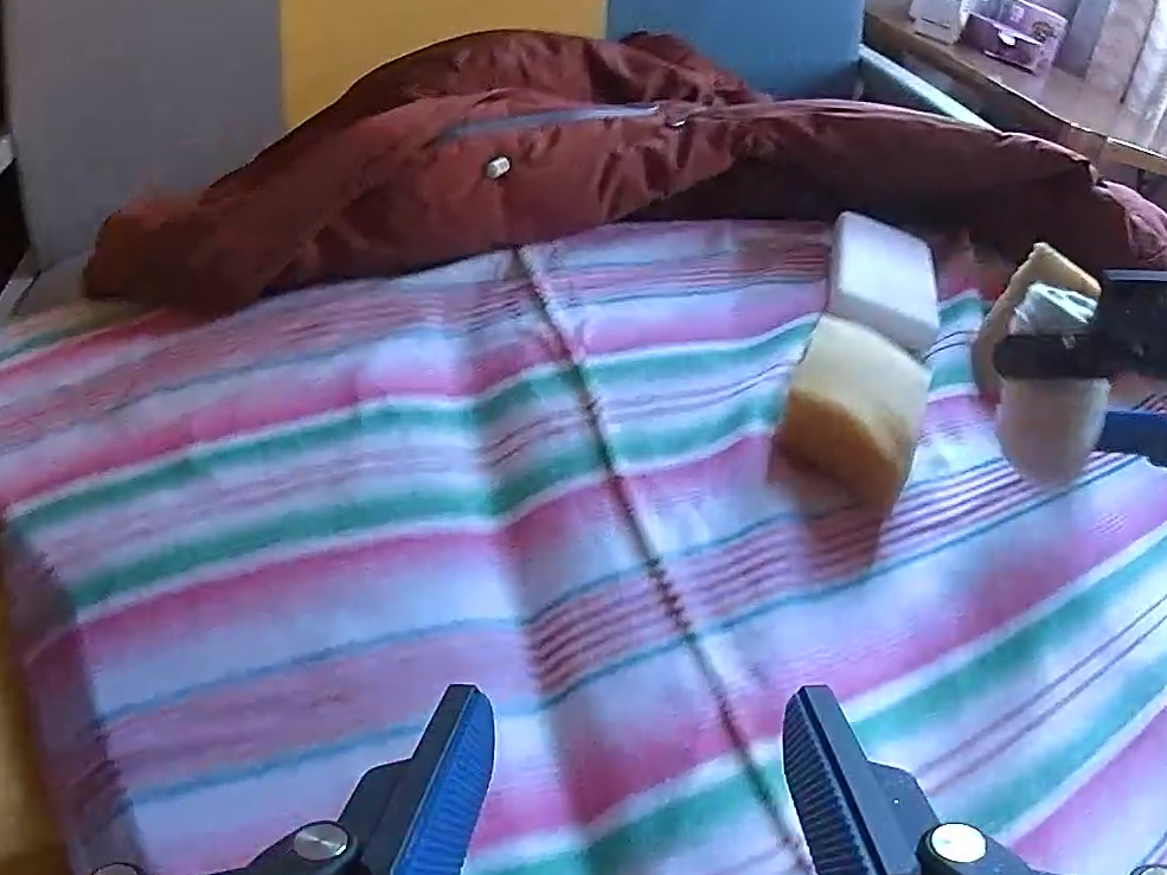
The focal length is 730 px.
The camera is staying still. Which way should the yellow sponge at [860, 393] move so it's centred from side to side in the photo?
left

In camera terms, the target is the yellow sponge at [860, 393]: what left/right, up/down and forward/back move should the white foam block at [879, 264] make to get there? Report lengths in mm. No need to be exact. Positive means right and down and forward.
(-45, 85, -95)

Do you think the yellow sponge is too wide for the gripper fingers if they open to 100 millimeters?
No

